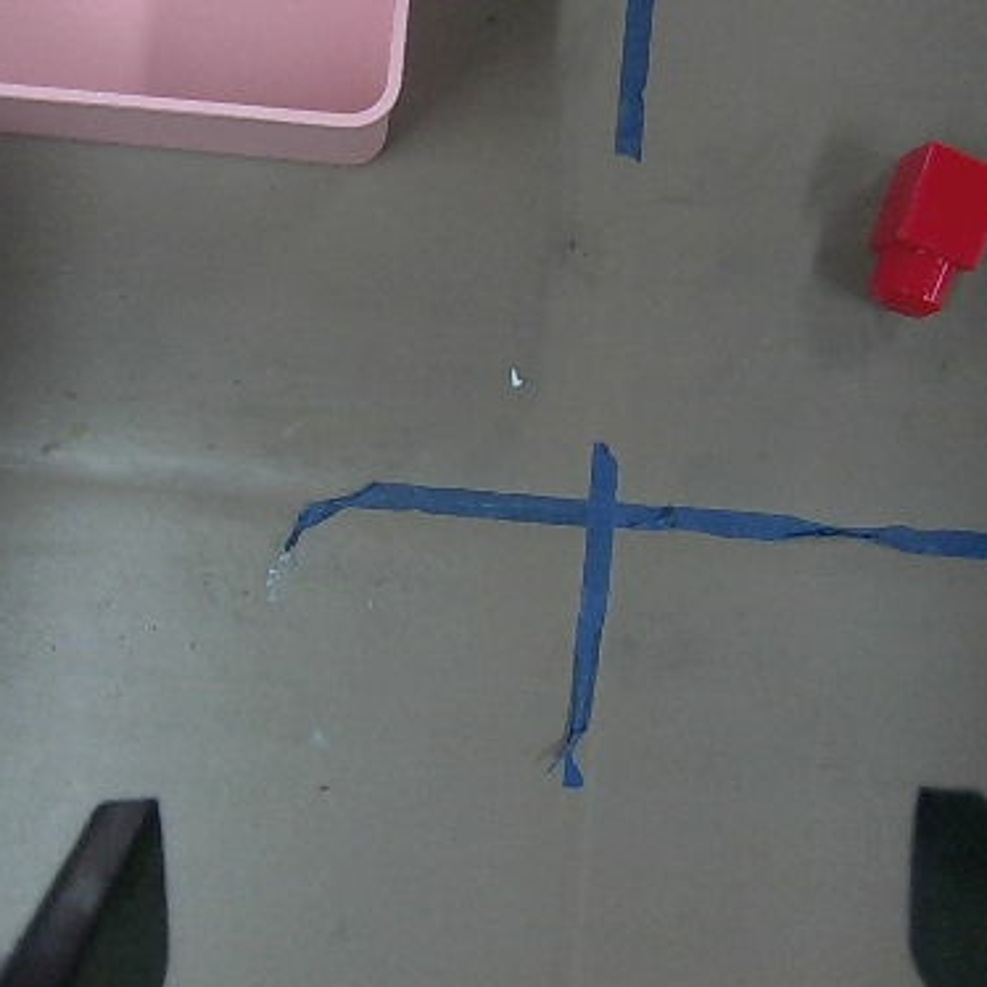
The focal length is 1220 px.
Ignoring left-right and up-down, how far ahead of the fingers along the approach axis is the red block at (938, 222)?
Roughly 27.8 centimeters.

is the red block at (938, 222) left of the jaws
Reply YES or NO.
NO.

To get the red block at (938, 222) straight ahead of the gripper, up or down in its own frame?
Up.

